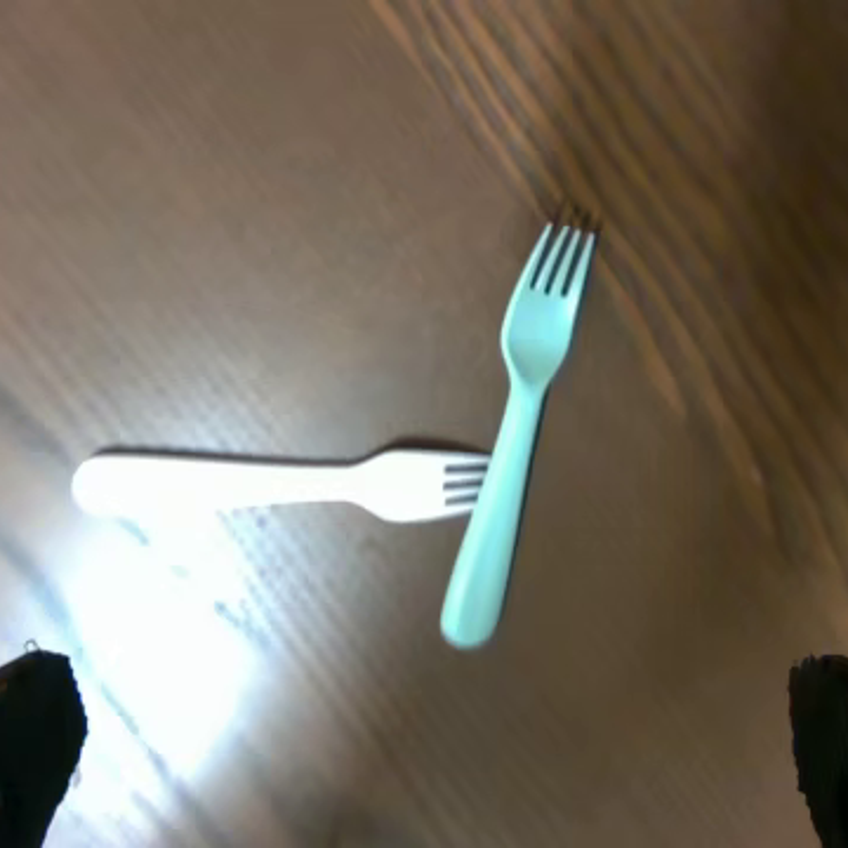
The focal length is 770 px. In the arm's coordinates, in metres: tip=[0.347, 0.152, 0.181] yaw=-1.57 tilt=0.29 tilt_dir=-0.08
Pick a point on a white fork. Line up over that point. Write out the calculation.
White fork: pixel (408, 484)
Spot straight below the gripper: (411, 431)
Gap right in the image ≈ -0.001 m
Gap up in the image ≈ -0.020 m
Image right, in the arm's axes = (cos(yaw), sin(yaw)) = (cos(-1.57), sin(-1.57)) = (0.001, -1.000)
Image up, in the arm's axes = (-sin(yaw), cos(yaw)) = (1.000, 0.001)
Move = gap right * image right + gap up * image up = -0.001 * (0.001, -1.000) + (-0.020) * (1.000, 0.001) = (-0.020, 0.001) m
Goal = tip + move = (0.347, 0.152) + (-0.020, 0.001) = (0.327, 0.153) m
Distance to move = sqrt((-0.020)^2 + 0.001^2) = 0.02002 m
Already lined up (within 0.02 m)? 0.02002 >= 0.02, so no
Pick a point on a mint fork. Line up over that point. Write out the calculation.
Mint fork: pixel (554, 274)
Spot straight below the gripper: (411, 431)
Gap right in the image ≈ 0.050 m
Gap up in the image ≈ 0.059 m
Image right, in the arm's axes = (cos(yaw), sin(yaw)) = (cos(-1.57), sin(-1.57)) = (0.001, -1.000)
Image up, in the arm's axes = (-sin(yaw), cos(yaw)) = (1.000, 0.001)
Move = gap right * image right + gap up * image up = 0.050 * (0.001, -1.000) + 0.059 * (1.000, 0.001) = (0.059, -0.050) m
Goal = tip + move = (0.347, 0.152) + (0.059, -0.050) = (0.406, 0.102) m
Distance to move = sqrt(0.059^2 + (-0.050)^2) = 0.077 m
Already lined up (within 0.02 m)? 0.077 >= 0.02, so no
